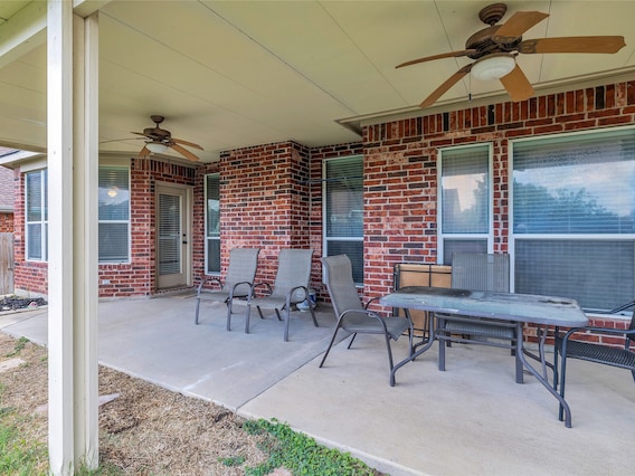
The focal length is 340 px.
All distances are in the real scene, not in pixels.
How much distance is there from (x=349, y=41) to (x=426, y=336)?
2.85 metres

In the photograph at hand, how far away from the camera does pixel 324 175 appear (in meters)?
5.39

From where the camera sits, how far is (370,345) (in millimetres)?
3387

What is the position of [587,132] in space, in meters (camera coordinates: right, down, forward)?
(2.52, -0.99, 3.28)

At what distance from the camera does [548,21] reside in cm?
227

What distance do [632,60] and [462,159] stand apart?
4.80 feet

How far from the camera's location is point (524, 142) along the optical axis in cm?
353

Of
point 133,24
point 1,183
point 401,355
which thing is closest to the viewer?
point 133,24

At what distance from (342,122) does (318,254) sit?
211 centimetres

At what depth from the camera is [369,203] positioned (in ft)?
13.8

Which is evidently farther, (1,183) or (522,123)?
(1,183)

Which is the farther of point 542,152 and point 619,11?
point 542,152

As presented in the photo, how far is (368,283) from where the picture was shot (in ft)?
13.9

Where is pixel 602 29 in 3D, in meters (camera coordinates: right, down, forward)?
(1.91, -1.40, 2.36)

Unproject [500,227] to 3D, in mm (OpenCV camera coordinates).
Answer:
(1891, -111, 3601)

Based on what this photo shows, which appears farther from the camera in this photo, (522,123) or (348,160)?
(348,160)

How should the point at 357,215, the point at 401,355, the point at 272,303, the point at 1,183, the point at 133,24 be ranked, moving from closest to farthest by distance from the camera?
1. the point at 133,24
2. the point at 401,355
3. the point at 272,303
4. the point at 357,215
5. the point at 1,183

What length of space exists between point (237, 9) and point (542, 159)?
313 centimetres

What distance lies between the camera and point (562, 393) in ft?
6.92

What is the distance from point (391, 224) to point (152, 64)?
289 centimetres

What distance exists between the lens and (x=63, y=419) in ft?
4.99

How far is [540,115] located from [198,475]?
405 centimetres

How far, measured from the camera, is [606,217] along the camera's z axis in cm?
324
